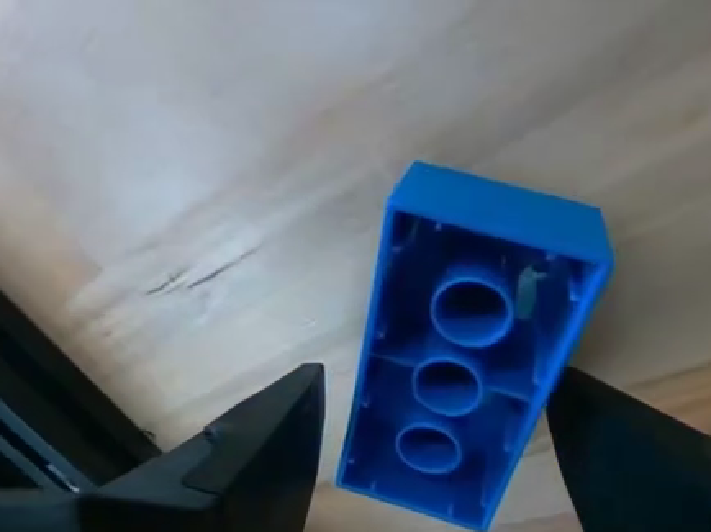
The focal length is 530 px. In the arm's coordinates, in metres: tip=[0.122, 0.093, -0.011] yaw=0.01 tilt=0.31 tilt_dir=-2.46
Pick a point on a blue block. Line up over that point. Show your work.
Blue block: pixel (474, 369)
Where the gripper would land: (446, 392)
Error right in the picture ≈ 0.006 m
Error up in the picture ≈ 0.016 m
Picture right, in the arm's axes = (cos(yaw), sin(yaw)) = (cos(0.01), sin(0.01)) = (1.000, 0.010)
Picture up, in the arm's axes = (-sin(yaw), cos(yaw)) = (-0.010, 1.000)
Move = error right × picture right + error up × picture up = 0.006 × (1.000, 0.010) + 0.016 × (-0.010, 1.000) = (0.006, 0.016) m
Target = tip + move = (0.122, 0.093) + (0.006, 0.016) = (0.128, 0.109) m
Length of the move = √(0.006² + 0.016²) = 0.017 m
Already lined up (within 0.02 m)? 0.017 < 0.02, so yes
